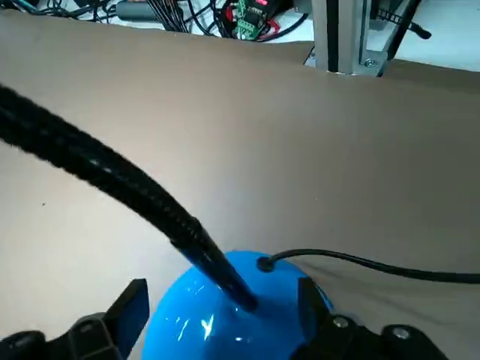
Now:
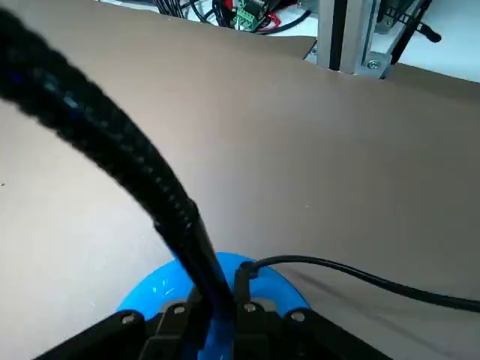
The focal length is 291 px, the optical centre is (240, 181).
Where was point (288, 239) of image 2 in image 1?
[300, 234]
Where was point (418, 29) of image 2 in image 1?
[409, 28]
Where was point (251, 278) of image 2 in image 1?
[268, 272]
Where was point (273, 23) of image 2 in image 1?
[273, 29]
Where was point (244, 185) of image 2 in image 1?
[257, 187]
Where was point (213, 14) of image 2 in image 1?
[215, 26]
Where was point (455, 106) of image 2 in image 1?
[451, 96]
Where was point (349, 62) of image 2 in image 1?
[346, 63]
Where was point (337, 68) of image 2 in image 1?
[336, 70]
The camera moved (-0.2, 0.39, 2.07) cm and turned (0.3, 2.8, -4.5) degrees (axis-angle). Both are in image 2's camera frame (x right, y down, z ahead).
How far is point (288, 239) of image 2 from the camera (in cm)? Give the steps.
In image 1: (300, 234)
Lens distortion: small
With the camera's turn undone = (300, 234) rotated by (-0.3, -2.8, 4.5) degrees = (281, 239)
Parallax in x = 281 − 288 = -7 px, too small to triangulate
Estimated depth ≈ 20.1 cm
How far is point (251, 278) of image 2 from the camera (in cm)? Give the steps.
In image 1: (268, 272)
Lens distortion: small
With the camera's turn undone = (268, 272) rotated by (-0.3, -2.8, 4.5) degrees = (246, 275)
Parallax in x = 246 − 251 = -5 px, too small to triangulate
Estimated depth ≈ 17.4 cm
